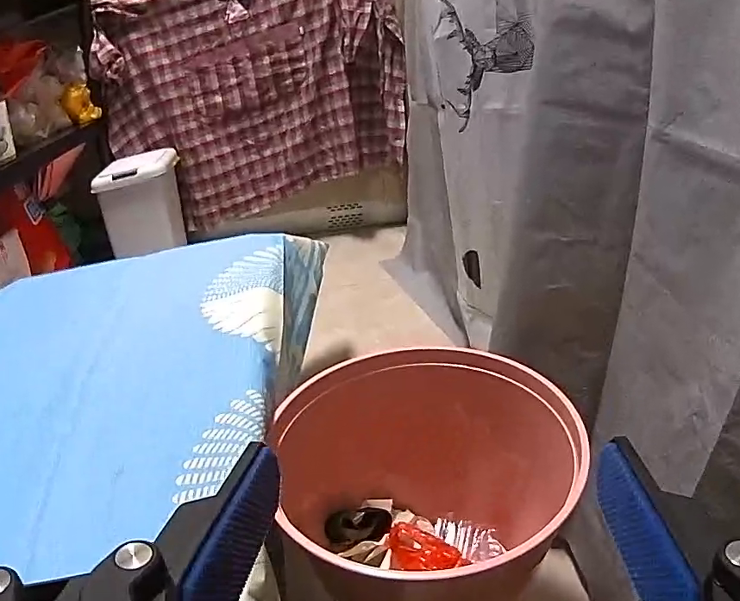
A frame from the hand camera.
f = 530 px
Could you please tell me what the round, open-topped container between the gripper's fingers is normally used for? It is normally used for holding rubbish.
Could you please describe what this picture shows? A gripper is positioned around a pinkish bin with some rubbish in it, beside a surface covered in light blue cloth, with grey curtains and a checked cloth hanging nearby.
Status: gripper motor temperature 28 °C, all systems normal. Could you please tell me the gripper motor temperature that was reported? 28 °C
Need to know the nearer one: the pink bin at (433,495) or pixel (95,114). the pink bin at (433,495)
